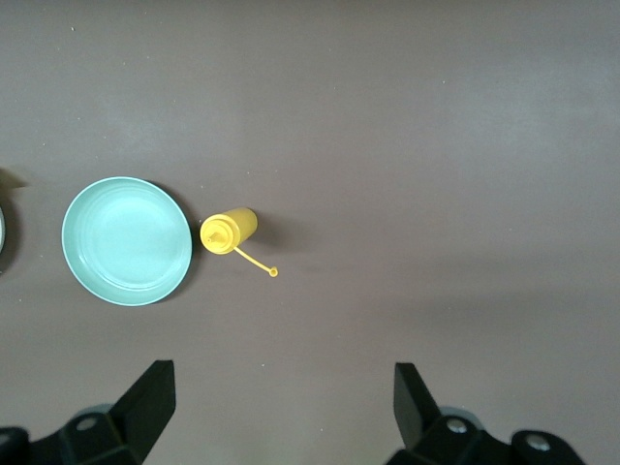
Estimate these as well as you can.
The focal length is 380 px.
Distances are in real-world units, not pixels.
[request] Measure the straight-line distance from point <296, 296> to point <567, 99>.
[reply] 19.7 in
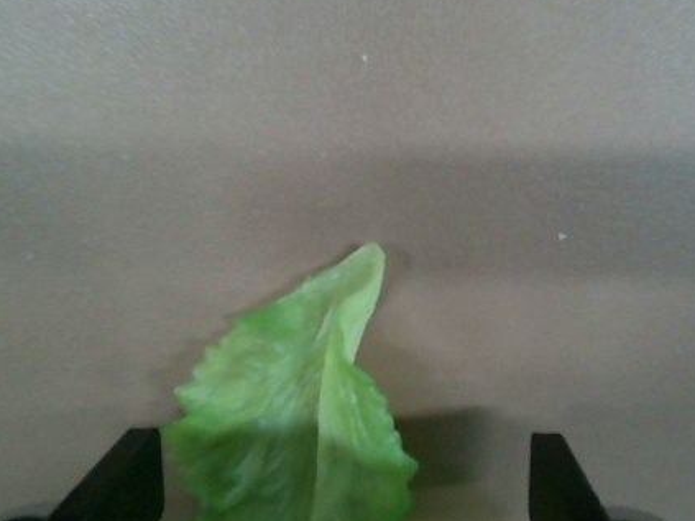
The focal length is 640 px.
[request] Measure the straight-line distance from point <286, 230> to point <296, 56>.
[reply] 1.6 in
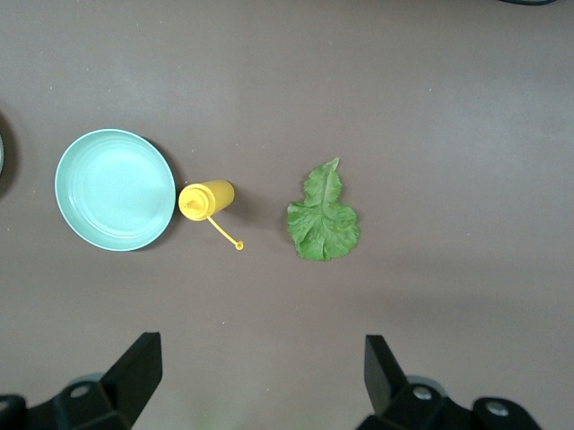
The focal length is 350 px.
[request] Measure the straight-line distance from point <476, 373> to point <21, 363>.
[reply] 33.0 in
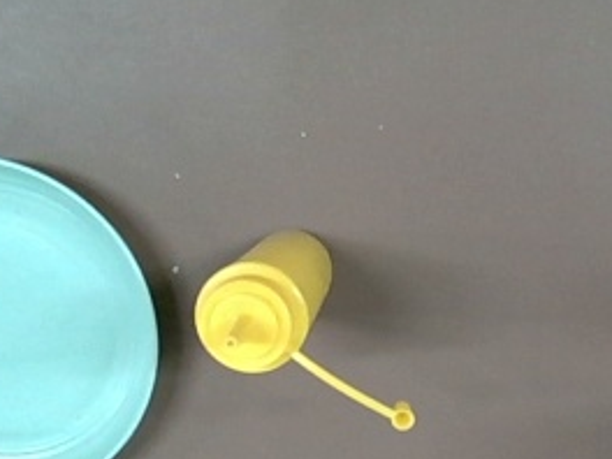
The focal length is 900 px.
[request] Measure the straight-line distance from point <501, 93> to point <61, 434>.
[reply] 12.6 in
